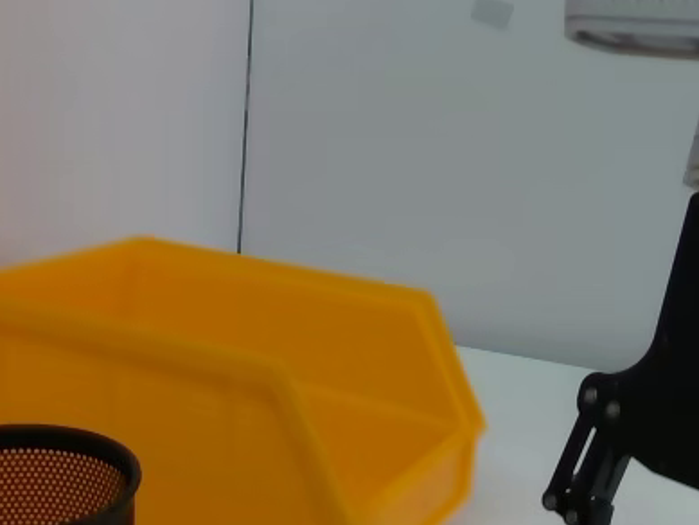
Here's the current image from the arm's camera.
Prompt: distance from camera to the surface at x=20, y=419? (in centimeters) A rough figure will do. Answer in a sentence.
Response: Its depth is about 50 cm.

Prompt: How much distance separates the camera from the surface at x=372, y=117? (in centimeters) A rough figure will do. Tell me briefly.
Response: About 88 cm from the camera.

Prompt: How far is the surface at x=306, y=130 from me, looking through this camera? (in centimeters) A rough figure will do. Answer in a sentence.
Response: The depth is 89 cm.

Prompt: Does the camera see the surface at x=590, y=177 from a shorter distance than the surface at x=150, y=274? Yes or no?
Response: No.

